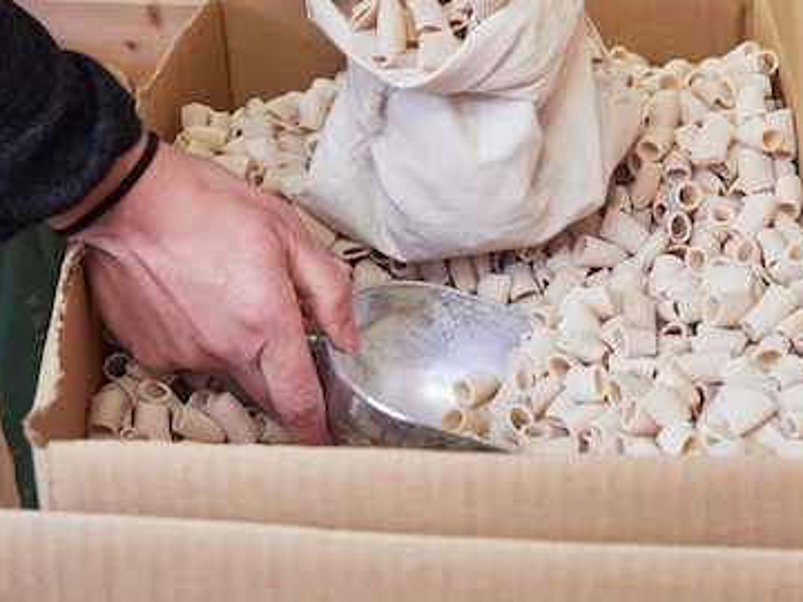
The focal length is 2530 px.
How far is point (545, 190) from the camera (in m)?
1.260
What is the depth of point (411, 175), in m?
1.246
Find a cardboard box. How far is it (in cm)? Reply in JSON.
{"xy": [572, 487], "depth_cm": 102.7}
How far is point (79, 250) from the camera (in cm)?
119.1
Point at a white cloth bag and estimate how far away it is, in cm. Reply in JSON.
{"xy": [473, 114], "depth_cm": 123.9}
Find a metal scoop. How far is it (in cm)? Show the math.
Location: (413, 364)
Opposite edges: (331, 424), (496, 304)
Apparent size = sqrt((496 - 331)**2 + (424 - 304)**2) = 204 px
Actual size ~ 10.0 cm
Distance = focal length * actual size / apparent size = 2530 * 10.0 / 204 = 124.0 cm
